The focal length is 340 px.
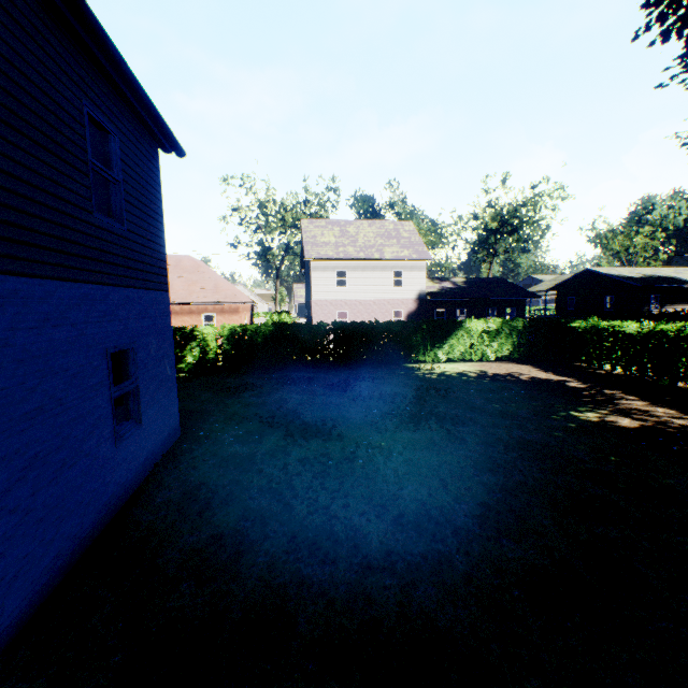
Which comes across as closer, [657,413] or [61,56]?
[61,56]

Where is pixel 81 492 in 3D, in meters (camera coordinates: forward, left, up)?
(4.47, 3.42, -1.94)

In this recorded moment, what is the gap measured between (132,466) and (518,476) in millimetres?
6836

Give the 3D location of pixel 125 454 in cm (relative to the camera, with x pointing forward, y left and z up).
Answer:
(569, 362, -182)

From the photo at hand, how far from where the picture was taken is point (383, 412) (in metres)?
10.1

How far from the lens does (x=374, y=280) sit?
30.0 meters

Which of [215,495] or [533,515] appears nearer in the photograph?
[533,515]

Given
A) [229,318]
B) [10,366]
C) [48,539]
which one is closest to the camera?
[10,366]

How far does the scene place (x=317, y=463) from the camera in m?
6.88

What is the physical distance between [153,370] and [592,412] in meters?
11.4

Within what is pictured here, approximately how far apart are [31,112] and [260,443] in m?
6.57

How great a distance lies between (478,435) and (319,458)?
152 inches

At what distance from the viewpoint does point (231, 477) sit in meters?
6.38

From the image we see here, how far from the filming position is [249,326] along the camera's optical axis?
17.4 meters

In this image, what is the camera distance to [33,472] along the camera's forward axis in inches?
144

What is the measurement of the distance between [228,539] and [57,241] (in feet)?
14.4

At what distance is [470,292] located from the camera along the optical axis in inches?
1242

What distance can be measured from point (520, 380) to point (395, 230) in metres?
23.3

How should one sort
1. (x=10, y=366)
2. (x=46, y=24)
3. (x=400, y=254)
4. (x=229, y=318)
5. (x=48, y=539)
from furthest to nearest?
(x=400, y=254), (x=229, y=318), (x=46, y=24), (x=48, y=539), (x=10, y=366)

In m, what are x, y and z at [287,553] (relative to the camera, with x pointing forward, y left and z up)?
(4.43, 0.73, -2.69)

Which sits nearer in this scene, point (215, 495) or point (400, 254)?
point (215, 495)

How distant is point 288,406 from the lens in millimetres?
10742

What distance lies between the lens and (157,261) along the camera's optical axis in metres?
7.42
